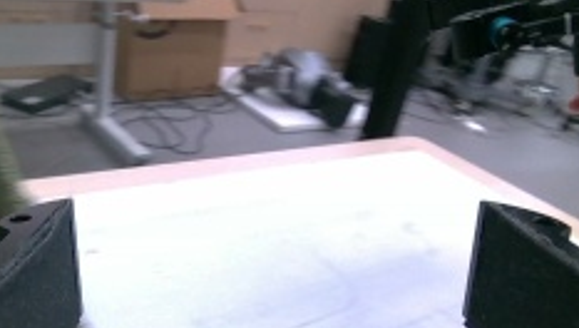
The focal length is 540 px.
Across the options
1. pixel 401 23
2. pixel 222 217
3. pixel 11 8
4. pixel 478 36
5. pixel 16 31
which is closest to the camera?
pixel 478 36

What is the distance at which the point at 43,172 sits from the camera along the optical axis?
5.932 ft

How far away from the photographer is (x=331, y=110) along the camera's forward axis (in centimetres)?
269.4

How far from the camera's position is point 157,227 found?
484 mm

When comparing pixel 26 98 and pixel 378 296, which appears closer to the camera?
pixel 378 296

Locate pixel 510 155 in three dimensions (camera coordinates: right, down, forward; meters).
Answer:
(1.114, -0.036, 2.921)

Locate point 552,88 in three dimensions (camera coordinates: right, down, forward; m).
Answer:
(1.683, -0.478, 3.766)

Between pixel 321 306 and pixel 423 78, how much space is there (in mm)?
3533

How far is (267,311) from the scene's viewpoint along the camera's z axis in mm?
411

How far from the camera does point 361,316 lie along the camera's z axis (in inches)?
17.00

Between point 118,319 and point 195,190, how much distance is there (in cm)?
21.1

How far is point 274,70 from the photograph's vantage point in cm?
285.3

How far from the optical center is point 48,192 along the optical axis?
51.0 cm

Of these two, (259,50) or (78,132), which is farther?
(259,50)

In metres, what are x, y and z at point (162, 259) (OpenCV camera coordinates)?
(-0.107, 0.080, 0.439)

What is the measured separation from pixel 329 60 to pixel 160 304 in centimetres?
333.7

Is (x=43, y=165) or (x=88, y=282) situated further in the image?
(x=43, y=165)

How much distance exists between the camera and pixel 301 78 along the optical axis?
277.9 cm

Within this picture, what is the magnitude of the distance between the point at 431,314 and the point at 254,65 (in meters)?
2.666

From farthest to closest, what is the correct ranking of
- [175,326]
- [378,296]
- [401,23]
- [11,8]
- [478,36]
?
[11,8] > [401,23] > [378,296] > [175,326] > [478,36]

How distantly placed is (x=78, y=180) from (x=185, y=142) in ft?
5.676

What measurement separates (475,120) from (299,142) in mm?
1352

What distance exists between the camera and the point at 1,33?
70.13 inches
